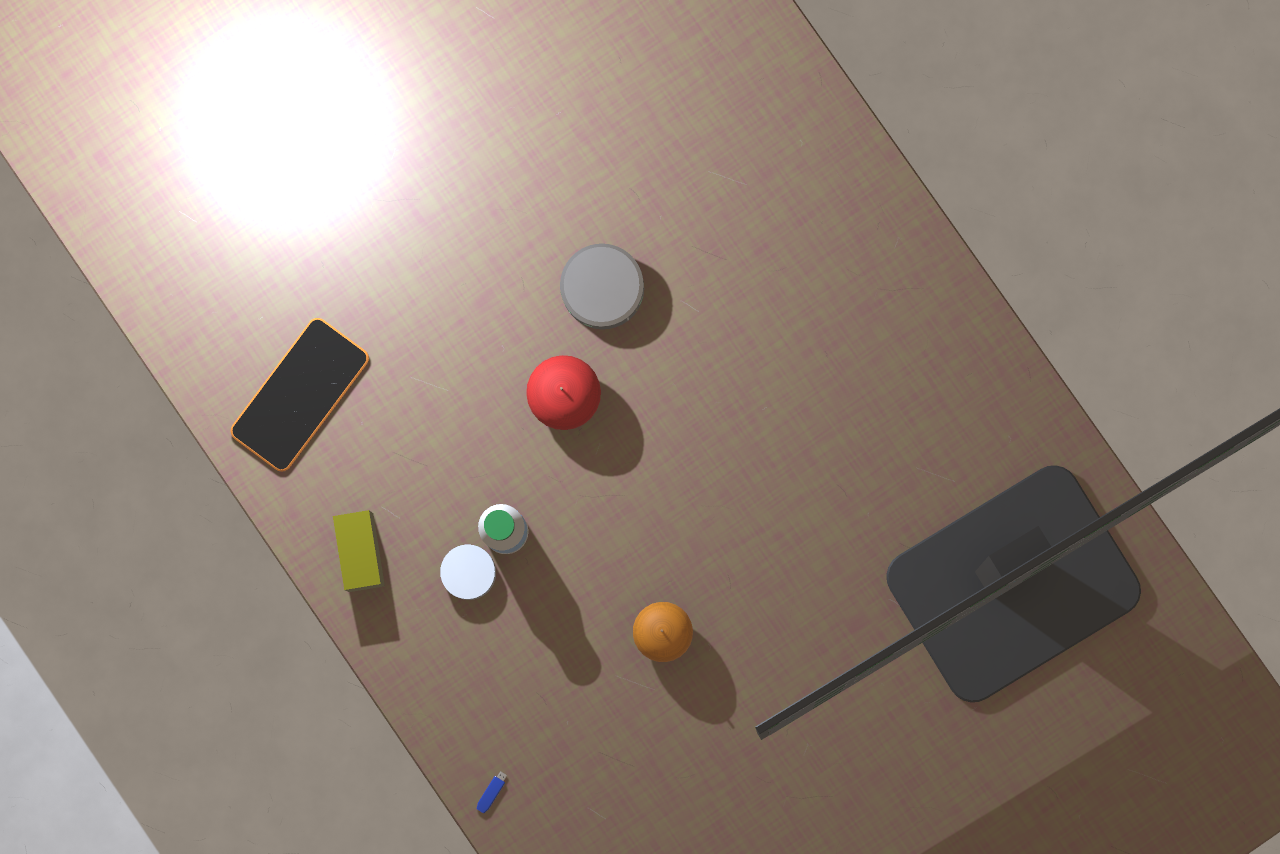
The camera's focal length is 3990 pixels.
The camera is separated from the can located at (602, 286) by 4.05 m.
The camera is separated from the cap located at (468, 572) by 4.05 m.
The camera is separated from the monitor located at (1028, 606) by 4.03 m.
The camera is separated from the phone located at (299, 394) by 4.08 m.
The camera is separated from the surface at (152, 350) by 4.10 m.
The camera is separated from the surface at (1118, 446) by 4.73 m.
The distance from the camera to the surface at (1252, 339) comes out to 4.73 m.
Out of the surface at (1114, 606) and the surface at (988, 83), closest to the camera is the surface at (1114, 606).
